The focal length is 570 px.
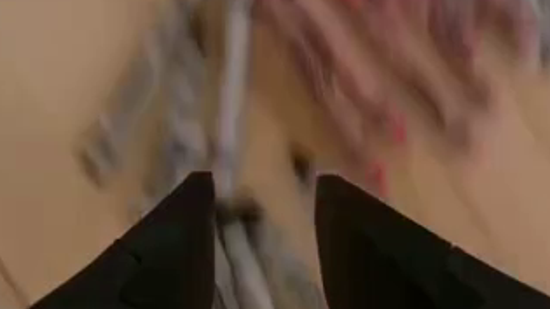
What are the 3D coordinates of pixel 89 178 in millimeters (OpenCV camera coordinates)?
(-70, 9, 213)

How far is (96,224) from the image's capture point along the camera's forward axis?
0.216m

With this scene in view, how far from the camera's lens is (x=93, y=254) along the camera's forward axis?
218 millimetres

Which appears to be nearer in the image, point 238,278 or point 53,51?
point 53,51

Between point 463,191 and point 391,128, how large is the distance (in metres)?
0.039

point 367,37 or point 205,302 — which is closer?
point 205,302

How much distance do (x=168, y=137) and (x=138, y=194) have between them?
0.025m

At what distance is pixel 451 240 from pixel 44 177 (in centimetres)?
16.0

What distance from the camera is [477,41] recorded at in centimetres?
22.4

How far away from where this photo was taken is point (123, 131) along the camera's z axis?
21.1cm

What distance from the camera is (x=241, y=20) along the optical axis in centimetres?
20.9

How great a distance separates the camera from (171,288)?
64 mm

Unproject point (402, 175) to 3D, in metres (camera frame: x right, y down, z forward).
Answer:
(0.049, 0.008, 0.230)

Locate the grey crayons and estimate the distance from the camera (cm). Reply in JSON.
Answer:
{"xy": [196, 110], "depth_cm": 21.4}

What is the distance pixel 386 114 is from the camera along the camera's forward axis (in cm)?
22.4

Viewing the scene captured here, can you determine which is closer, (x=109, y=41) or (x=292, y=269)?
(x=109, y=41)

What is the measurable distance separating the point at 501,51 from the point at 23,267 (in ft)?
0.664

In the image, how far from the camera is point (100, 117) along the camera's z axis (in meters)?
0.209
